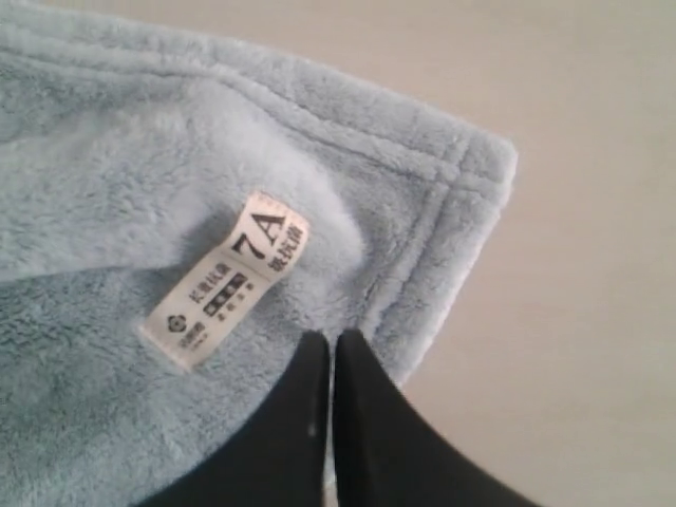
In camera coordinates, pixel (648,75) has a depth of 6.8 in.
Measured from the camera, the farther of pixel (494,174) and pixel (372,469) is pixel (494,174).
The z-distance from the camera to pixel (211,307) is 5.9 in.
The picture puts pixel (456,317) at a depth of 6.2 in.
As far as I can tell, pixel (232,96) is 6.1 in from the camera.
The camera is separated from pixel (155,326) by 5.9 in.
